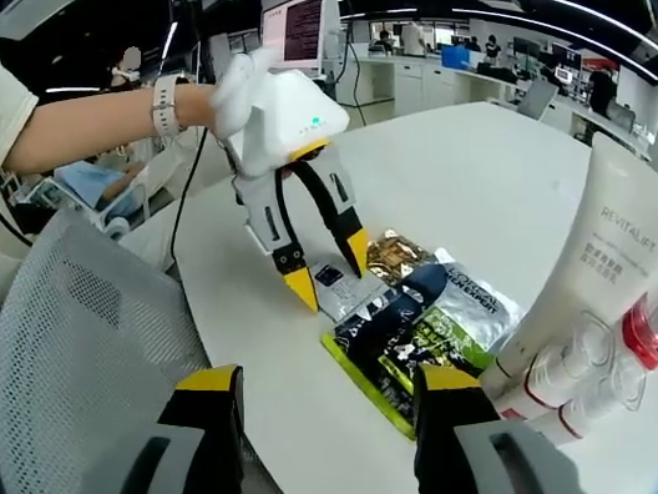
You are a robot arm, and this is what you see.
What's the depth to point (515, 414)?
0.097 m
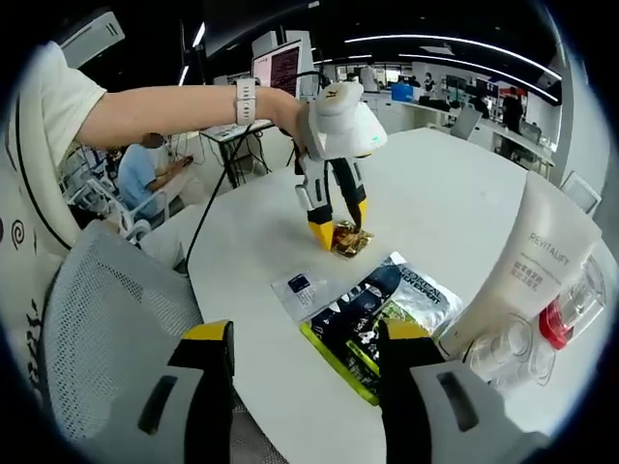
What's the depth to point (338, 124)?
0.149 m
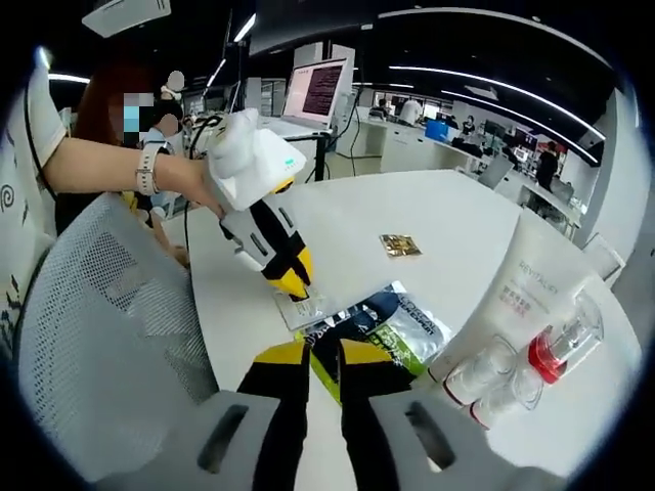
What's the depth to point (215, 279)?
0.272 m
